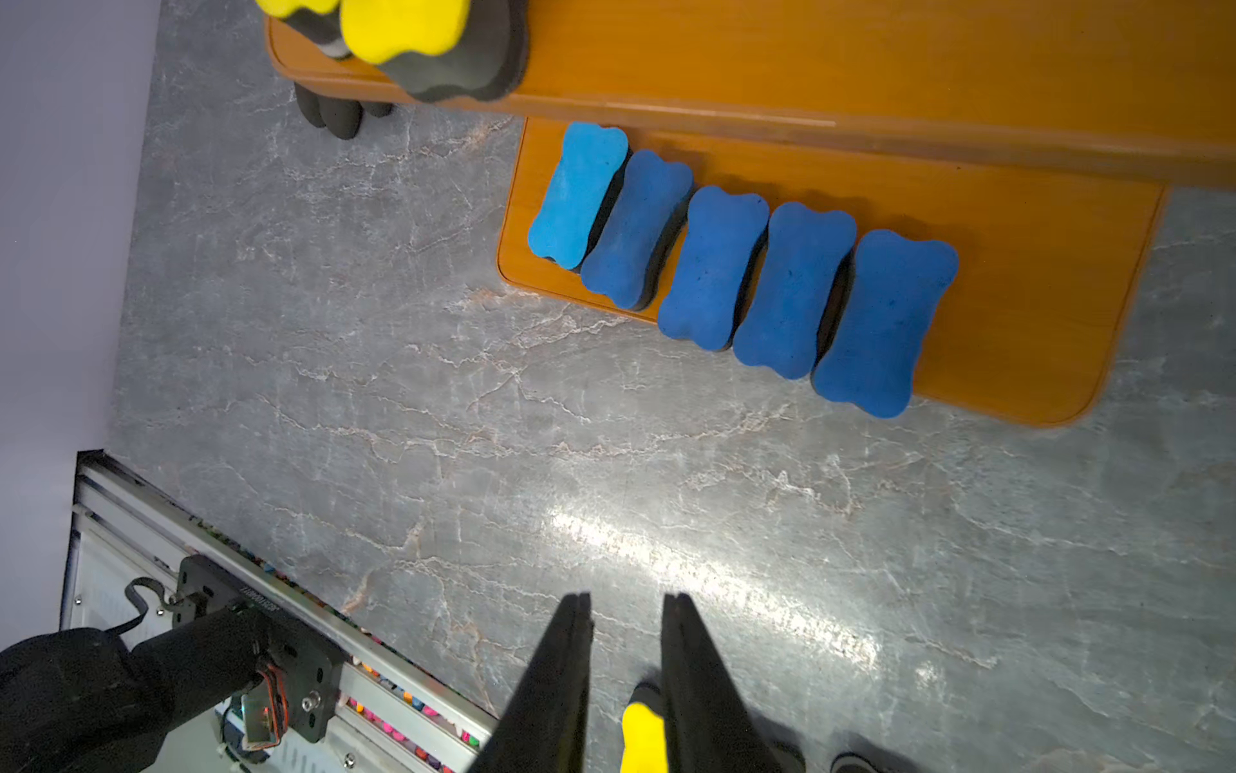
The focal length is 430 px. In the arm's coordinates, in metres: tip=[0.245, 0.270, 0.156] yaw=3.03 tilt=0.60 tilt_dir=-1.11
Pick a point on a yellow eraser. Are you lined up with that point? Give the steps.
Yellow eraser: pixel (388, 28)
Where the gripper would land if it went straight down: (717, 486)
Gap right in the picture ≈ -0.050 m
Gap up in the picture ≈ 0.123 m
Picture right, in the arm's axes = (cos(yaw), sin(yaw)) = (cos(3.03), sin(3.03)) = (-0.994, 0.111)
Picture up, in the arm's axes = (-sin(yaw), cos(yaw)) = (-0.111, -0.994)
Move = gap right * picture right + gap up * picture up = -0.050 * (-0.994, 0.111) + 0.123 * (-0.111, -0.994) = (0.036, -0.128) m
Target = tip + move = (0.245, 0.270) + (0.036, -0.128) = (0.281, 0.142) m
Distance to move = sqrt(0.036^2 + (-0.128)^2) = 0.133 m
Lined up (within 0.02 m)? 0.133 >= 0.02, so no
